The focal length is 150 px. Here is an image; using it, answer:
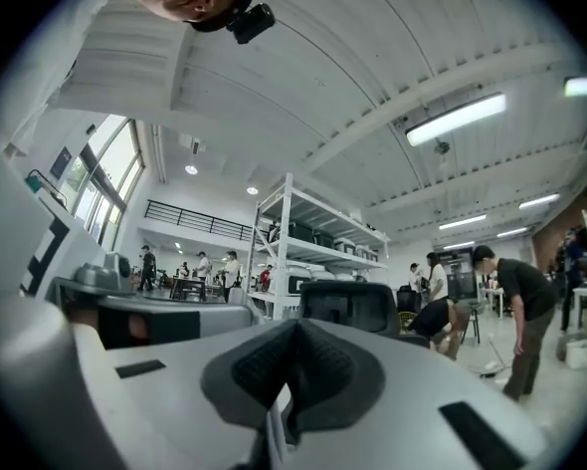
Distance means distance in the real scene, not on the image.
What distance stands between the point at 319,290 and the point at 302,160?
2183 mm

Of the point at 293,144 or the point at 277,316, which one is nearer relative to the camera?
the point at 277,316

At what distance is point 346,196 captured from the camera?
2.746 meters

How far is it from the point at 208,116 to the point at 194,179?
5652 millimetres

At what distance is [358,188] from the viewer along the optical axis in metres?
2.688

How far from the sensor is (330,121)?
1520mm

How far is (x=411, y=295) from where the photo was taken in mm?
2891

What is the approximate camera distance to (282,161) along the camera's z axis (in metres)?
1.939

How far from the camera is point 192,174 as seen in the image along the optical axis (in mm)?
5471

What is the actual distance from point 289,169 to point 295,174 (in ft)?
0.465

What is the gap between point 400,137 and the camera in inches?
59.45

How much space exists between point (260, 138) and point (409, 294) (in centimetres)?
436.2

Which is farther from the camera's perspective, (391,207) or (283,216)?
(391,207)

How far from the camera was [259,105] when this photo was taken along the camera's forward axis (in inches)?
53.46

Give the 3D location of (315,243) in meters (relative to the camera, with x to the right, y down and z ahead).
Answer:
(0.214, 0.081, 1.422)

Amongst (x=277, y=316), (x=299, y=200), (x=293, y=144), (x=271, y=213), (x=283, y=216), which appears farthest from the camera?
(x=293, y=144)

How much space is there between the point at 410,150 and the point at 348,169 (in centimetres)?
98.3

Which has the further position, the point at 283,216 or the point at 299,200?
the point at 299,200

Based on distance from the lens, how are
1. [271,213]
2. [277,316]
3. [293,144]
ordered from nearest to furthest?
[277,316] → [271,213] → [293,144]

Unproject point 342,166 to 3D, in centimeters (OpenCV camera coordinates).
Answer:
(77.4, -109.1, 221.1)

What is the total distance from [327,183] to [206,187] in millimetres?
5935

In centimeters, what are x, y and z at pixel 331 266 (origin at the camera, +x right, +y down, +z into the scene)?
(58.6, 48.1, 222.4)

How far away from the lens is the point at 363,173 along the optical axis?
228.9 cm
